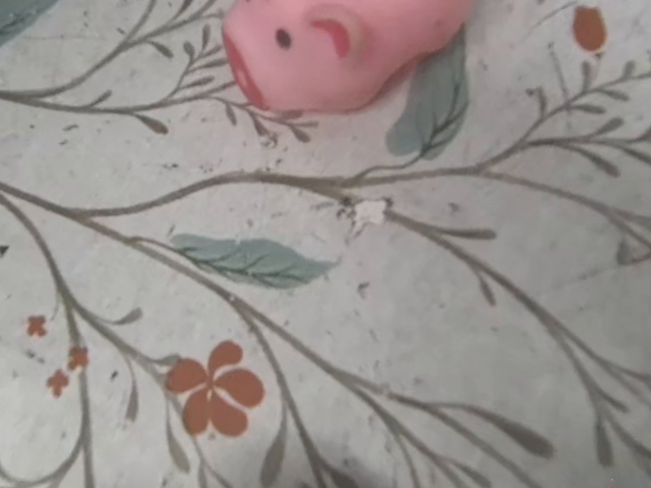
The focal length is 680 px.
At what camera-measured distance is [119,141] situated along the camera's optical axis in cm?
12.7

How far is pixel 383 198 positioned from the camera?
0.12 meters

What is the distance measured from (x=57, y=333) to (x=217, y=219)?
34 millimetres

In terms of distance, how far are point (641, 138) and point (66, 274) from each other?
0.345 ft

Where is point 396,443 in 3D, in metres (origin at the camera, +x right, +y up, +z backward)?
(0.010, -0.029, -0.110)

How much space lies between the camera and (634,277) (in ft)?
0.39

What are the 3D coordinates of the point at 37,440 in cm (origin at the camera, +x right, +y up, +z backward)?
(-4.9, -3.1, -11.0)

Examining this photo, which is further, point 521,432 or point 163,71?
point 163,71

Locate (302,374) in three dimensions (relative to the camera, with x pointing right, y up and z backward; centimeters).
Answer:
(-0.5, -2.0, -11.3)

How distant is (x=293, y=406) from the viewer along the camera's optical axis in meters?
0.11

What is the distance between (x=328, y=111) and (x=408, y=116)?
0.051 ft

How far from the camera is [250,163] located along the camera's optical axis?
0.12 meters

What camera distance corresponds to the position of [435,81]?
0.13 meters

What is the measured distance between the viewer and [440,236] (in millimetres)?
121

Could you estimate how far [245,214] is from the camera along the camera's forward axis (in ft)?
0.40

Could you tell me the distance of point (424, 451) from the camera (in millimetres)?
110

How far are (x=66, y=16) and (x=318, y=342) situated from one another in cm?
8.3

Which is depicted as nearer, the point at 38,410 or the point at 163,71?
the point at 38,410

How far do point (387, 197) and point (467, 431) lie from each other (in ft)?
0.13
